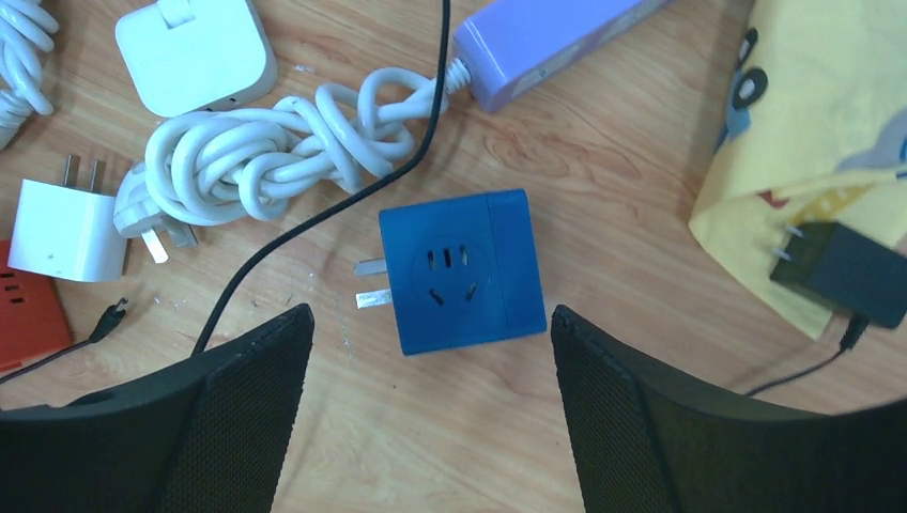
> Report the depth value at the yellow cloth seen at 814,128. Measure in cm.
19.6
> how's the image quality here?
It's evenly lit but a bit soft and washed out.
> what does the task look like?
Probably picking up or sorting items on a table
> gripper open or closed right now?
Open
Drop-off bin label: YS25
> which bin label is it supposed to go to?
YS25
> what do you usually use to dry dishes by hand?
A dish towel
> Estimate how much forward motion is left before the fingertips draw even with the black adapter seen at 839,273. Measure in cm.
5.0
